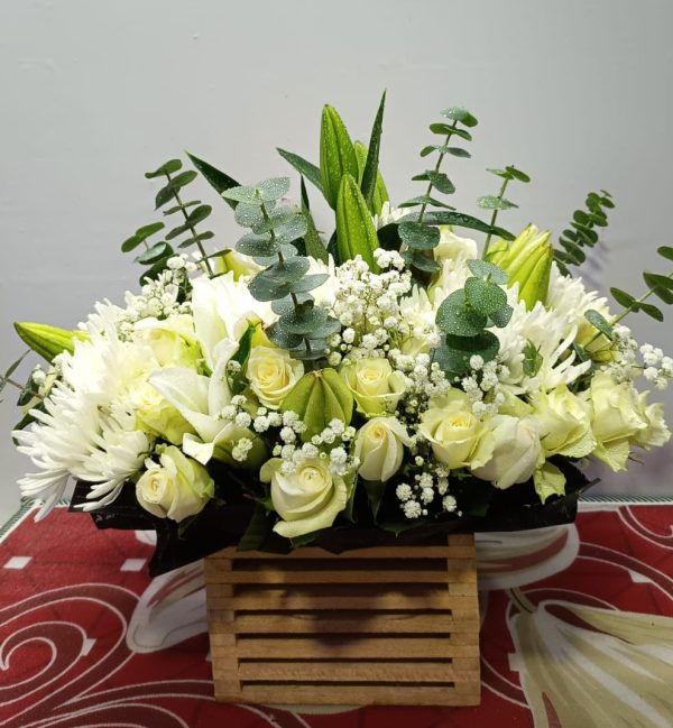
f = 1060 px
Please, the length of the horizontal wooden slat near (355, 694), in cm? Number only.
19.4
open gripper how much for the horizontal wooden slat near (355, 694), in cm? Number only.
1.4
Which of the two, the wooden box near (347, 626) or the white chrysanthemum near (90, 418), is bigger when measured along its longest axis?
wooden box
